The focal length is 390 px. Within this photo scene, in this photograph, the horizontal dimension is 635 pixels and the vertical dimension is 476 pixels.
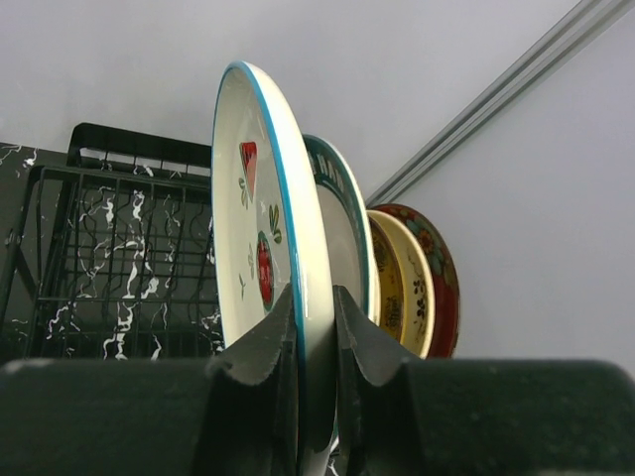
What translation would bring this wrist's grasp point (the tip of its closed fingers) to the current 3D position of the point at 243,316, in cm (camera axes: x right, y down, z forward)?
(-5.0, 3.0, 11.0)

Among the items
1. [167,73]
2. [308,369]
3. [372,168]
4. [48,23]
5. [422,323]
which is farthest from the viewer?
[372,168]

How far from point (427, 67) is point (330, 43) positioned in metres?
0.127

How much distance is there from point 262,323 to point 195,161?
1.675 ft

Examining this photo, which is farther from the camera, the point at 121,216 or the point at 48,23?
the point at 121,216

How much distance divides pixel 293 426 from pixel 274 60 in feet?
1.400

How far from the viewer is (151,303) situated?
1.611 feet

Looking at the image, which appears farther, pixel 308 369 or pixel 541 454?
pixel 308 369

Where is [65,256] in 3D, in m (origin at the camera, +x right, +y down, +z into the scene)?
(-0.311, 0.017, 0.468)

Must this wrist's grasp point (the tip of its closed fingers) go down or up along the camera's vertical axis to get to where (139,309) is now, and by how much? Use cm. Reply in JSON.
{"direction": "down", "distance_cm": 6.4}

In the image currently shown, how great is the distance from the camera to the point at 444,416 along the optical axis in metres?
0.031

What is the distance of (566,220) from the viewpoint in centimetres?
43.1

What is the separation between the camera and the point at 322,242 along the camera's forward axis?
0.368 ft

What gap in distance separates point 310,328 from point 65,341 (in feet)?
1.440

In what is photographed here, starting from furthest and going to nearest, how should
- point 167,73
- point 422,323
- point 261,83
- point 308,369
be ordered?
1. point 167,73
2. point 422,323
3. point 261,83
4. point 308,369

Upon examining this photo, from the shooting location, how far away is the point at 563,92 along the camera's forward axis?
0.442 m

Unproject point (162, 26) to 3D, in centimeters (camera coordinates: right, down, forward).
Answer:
(-15.7, -21.3, 37.9)

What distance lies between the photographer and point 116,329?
1.507 feet

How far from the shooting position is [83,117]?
0.472 meters

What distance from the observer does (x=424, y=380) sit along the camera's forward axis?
1.29 inches

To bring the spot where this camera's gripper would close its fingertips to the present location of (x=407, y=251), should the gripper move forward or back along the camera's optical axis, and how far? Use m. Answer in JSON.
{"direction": "forward", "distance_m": 0.113}

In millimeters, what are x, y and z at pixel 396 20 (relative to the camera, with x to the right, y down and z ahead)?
(79, -234, 405)

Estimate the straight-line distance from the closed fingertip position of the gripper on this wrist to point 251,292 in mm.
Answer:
102

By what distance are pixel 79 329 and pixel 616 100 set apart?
2.075 ft

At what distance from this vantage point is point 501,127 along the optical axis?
1.675 feet

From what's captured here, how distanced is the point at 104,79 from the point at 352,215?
39.0 centimetres

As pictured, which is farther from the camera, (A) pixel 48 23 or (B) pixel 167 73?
(B) pixel 167 73
